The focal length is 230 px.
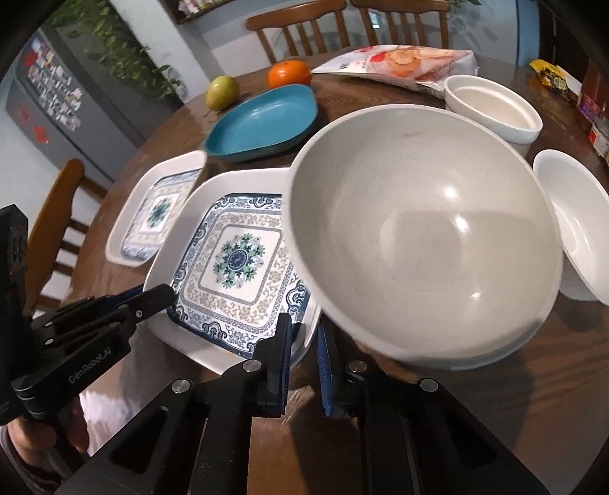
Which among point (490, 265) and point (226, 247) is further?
point (226, 247)

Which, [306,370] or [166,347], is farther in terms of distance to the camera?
[166,347]

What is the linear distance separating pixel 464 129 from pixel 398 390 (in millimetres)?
140

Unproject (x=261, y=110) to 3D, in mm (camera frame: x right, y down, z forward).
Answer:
(-54, -196, 258)

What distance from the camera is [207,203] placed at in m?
0.21

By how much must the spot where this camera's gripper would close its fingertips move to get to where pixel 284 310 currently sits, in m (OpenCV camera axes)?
(-0.012, -0.006, 0.011)

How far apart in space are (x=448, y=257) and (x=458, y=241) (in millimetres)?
12

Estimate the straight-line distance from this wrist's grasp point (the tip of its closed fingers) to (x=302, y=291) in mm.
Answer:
21

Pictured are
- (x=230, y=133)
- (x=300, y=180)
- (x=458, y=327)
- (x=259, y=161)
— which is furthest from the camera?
(x=230, y=133)

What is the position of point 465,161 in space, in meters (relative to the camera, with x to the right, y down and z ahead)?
(0.099, -0.060, 0.108)

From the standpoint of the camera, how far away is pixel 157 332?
0.510 ft

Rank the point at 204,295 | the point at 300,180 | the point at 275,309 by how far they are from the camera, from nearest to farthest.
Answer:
the point at 300,180 < the point at 275,309 < the point at 204,295

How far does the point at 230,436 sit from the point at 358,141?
5.97 inches

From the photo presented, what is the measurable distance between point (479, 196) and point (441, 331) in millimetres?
83

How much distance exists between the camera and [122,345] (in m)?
0.10

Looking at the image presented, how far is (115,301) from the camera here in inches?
5.57

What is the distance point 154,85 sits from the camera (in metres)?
0.77

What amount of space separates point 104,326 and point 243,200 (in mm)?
149

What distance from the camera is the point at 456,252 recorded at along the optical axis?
0.370 feet

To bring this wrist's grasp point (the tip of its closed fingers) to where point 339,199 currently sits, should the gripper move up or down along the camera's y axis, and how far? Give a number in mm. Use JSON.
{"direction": "up", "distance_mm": 73}

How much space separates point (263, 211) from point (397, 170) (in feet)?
0.35

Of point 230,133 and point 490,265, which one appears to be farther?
point 230,133

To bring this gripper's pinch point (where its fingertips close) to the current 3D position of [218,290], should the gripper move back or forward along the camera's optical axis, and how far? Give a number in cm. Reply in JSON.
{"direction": "forward", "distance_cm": 3.6}

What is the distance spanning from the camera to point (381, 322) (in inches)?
3.98

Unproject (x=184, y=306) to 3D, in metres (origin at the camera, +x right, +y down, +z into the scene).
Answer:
(-0.094, 0.037, 0.168)

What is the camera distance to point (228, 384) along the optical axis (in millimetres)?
67

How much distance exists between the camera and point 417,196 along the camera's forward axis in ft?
0.43
